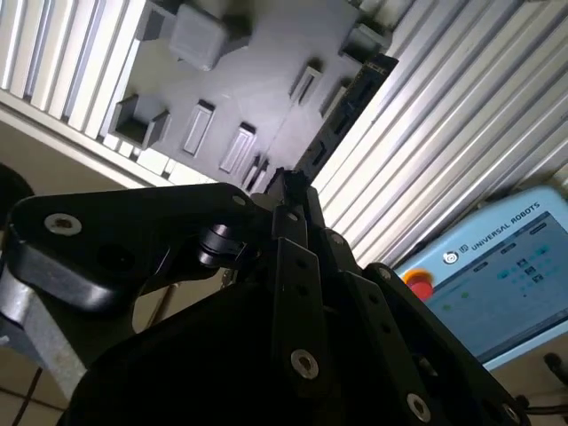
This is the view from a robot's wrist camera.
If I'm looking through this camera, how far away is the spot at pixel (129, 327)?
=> 69 mm
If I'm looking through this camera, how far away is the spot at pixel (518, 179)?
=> 381 mm
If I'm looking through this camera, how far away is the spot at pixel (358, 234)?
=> 426 mm
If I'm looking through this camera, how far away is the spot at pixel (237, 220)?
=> 104 mm
